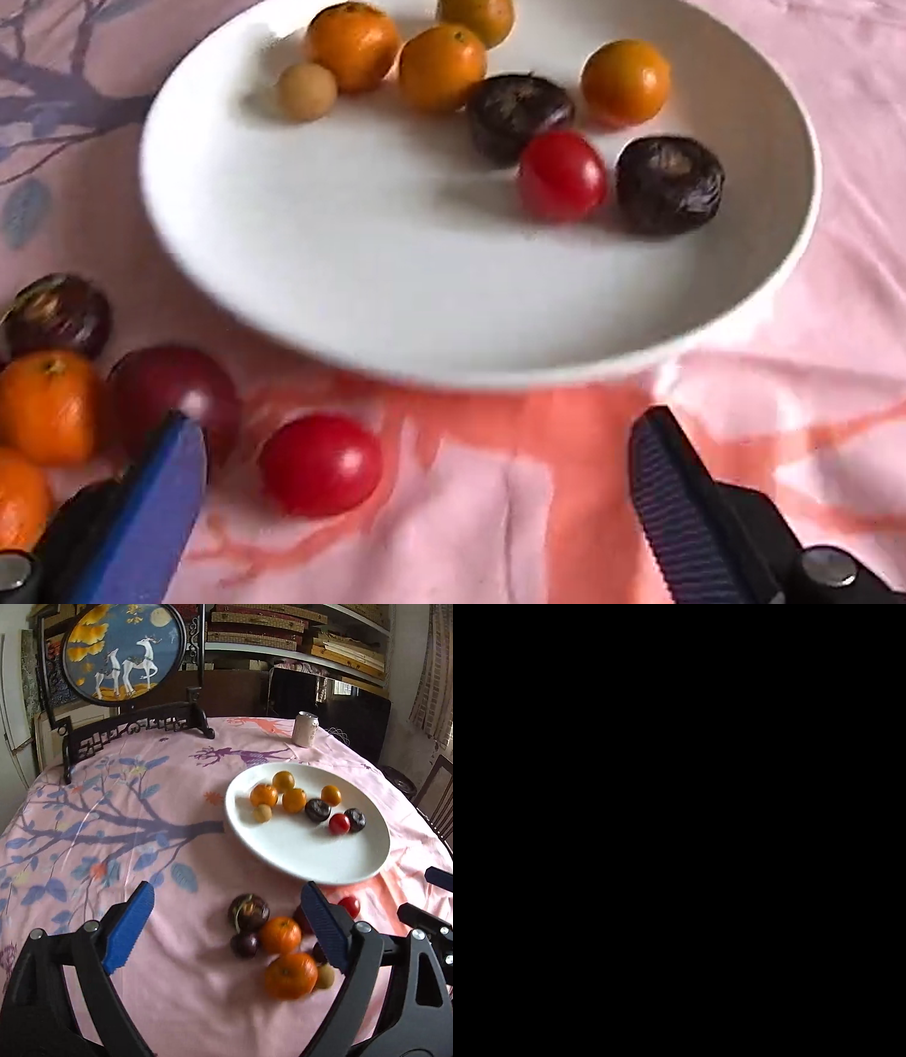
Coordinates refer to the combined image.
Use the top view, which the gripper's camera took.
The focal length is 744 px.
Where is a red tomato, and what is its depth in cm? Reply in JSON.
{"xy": [561, 174], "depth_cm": 24.5}
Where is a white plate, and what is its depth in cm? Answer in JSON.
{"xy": [408, 274], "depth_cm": 24.9}
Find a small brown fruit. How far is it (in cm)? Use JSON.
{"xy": [306, 89], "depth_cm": 29.8}
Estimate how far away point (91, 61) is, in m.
0.37
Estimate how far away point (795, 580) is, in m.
0.07
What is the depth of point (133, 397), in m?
0.19
